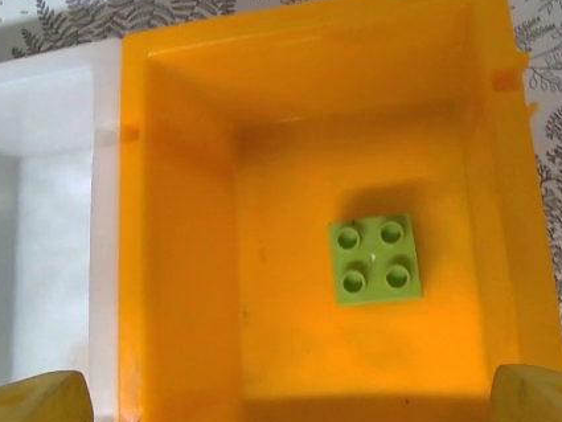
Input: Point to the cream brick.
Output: no cream brick in this image
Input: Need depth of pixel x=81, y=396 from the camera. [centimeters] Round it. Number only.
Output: 9
